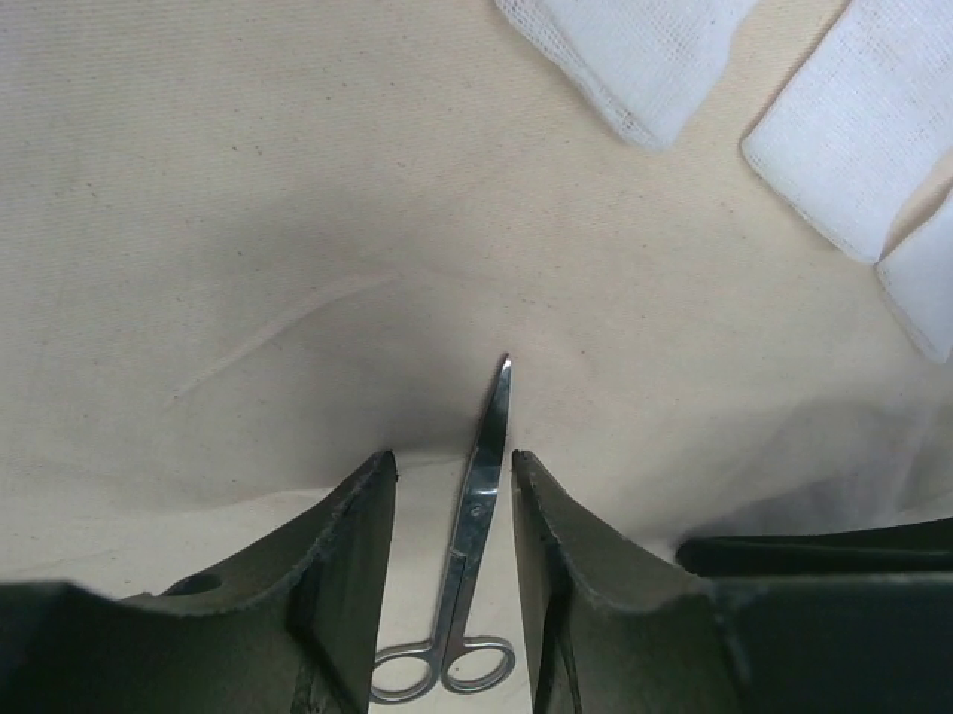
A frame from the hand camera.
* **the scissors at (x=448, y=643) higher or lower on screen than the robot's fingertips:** lower
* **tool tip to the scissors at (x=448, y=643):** 8 cm
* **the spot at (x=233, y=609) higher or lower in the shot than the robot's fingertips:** lower
